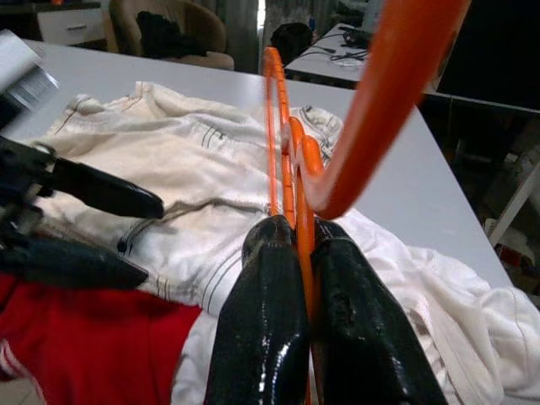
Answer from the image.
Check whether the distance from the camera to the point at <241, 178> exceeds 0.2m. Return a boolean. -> true
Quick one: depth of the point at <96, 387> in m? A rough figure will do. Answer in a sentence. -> The point at <96, 387> lies at roughly 0.24m from the camera.
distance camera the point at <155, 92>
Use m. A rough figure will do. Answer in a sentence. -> Measured from the camera, the point at <155, 92> is 0.58m away.
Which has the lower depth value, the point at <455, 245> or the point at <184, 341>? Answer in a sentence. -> Comparing the point at <455, 245> with the point at <184, 341>, the nearer to the camera is the point at <184, 341>.
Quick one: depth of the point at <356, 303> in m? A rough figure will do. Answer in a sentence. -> The point at <356, 303> is at a depth of 0.06m.
